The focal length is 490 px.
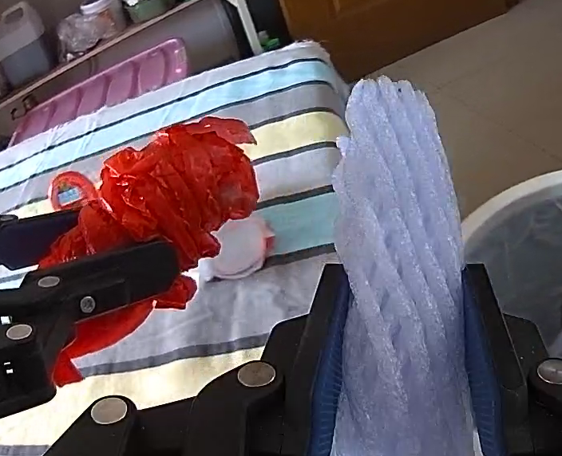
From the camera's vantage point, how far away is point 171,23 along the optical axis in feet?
4.39

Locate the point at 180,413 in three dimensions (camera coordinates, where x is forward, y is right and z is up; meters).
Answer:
(0.083, -0.019, -0.033)

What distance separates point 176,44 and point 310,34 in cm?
36.8

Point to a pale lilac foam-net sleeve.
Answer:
(399,260)

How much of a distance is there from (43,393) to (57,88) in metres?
1.45

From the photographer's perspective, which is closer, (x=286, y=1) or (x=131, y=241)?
(x=131, y=241)

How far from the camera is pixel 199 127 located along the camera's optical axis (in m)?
0.18

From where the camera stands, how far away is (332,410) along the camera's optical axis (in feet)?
0.29

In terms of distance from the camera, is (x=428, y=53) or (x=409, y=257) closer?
(x=409, y=257)

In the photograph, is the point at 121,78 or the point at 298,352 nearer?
the point at 298,352

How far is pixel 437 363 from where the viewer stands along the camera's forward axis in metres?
0.10

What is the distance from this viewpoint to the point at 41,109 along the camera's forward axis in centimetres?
123.1

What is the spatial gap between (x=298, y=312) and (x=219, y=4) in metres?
1.35

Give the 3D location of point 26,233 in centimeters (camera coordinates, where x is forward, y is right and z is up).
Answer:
(17.5, -10.1, -0.5)

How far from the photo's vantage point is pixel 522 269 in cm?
33.6

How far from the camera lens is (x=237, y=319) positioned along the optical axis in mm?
266

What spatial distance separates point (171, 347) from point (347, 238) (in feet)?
0.61

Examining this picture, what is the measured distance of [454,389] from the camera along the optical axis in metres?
0.10
